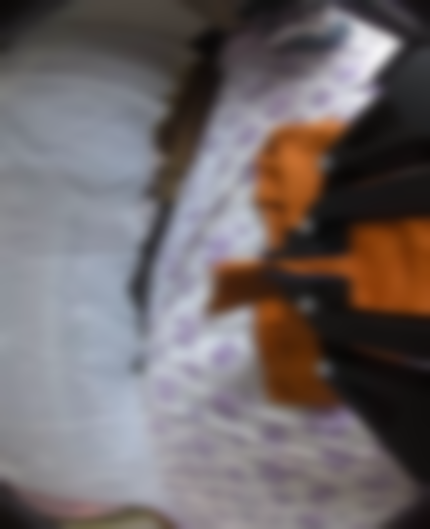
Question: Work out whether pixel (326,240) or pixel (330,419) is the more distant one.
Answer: Looks like pixel (330,419).

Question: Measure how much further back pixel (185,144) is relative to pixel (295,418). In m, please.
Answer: Pixel (185,144) is 0.331 metres farther back.

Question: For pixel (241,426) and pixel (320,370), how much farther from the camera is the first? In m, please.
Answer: Roughly 0.180 metres farther from the camera.

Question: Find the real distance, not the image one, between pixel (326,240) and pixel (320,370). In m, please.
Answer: Around 0.048 metres.

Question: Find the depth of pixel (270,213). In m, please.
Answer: Approximately 0.277 metres.

